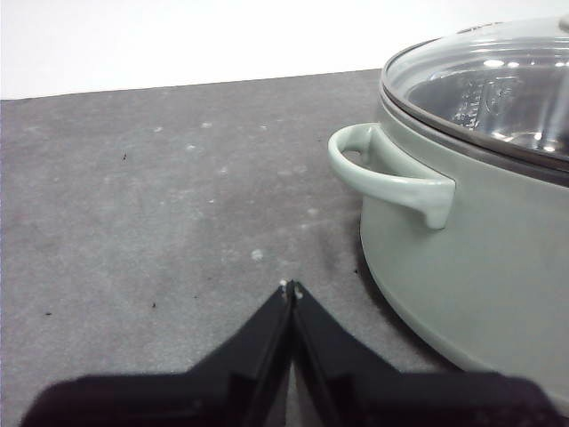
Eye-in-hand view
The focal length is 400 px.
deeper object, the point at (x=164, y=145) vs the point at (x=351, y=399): point at (x=164, y=145)
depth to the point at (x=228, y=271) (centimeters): 30
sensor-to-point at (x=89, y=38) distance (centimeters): 64
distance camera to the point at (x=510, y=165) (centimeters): 15
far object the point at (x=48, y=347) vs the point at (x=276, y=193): point at (x=276, y=193)
